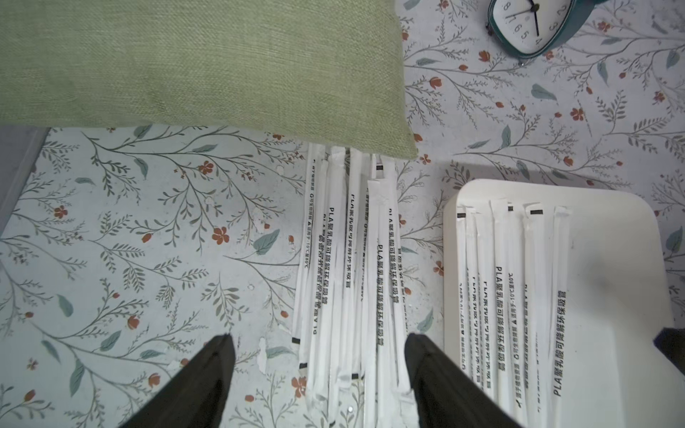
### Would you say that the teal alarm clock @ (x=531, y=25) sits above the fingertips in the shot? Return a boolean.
True

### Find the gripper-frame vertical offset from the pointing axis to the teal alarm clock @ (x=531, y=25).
Up 14.1 cm

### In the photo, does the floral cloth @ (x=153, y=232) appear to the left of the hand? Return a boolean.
True

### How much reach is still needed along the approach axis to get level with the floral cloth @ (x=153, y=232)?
15.6 cm

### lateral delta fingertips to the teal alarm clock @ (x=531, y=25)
Right 23.1 cm

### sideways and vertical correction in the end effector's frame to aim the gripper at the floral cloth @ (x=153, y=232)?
Left 18.3 cm, then down 4.6 cm

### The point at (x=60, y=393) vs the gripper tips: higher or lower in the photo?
Lower

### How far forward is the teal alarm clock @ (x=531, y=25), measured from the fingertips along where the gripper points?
26.3 cm

